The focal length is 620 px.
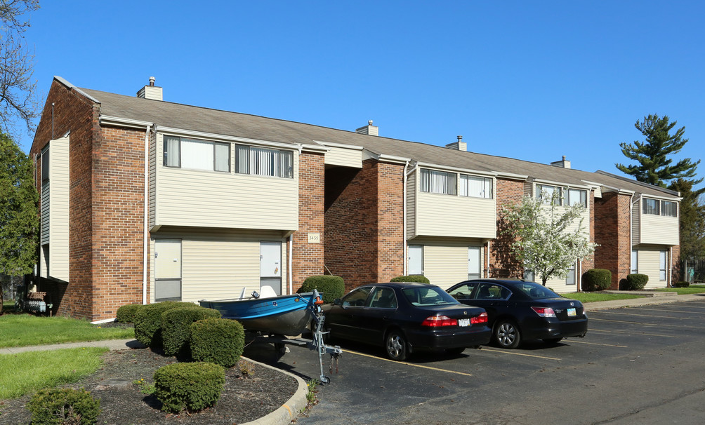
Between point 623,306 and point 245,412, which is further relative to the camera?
point 623,306

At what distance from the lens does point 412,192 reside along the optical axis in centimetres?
2444

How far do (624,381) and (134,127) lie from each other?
14.8 metres

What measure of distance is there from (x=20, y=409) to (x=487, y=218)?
857 inches

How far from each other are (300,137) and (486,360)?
13367 millimetres

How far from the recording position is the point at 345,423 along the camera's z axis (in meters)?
7.64

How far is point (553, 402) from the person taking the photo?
869 centimetres

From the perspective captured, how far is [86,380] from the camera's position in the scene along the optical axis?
9312 mm

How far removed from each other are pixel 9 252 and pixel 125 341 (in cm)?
976

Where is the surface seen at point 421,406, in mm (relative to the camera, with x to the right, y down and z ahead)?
(947, 2654, 8504)

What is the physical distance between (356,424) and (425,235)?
17305 millimetres

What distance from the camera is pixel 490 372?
11012 mm

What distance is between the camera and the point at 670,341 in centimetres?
1494

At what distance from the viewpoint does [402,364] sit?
11.7 metres

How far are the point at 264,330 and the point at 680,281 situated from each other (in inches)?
1566

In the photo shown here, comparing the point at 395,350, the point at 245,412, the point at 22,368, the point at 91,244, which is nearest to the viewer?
the point at 245,412

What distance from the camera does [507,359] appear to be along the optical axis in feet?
40.6

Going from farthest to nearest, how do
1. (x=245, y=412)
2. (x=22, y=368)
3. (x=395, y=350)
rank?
1. (x=395, y=350)
2. (x=22, y=368)
3. (x=245, y=412)

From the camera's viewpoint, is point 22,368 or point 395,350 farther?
point 395,350

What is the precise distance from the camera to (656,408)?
8.25 meters

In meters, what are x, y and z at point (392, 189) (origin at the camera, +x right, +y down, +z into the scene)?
(1.58, -0.90, 24.23)

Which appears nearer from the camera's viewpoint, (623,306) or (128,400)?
(128,400)

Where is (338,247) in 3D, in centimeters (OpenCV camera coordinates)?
(-59, 144, 2566)
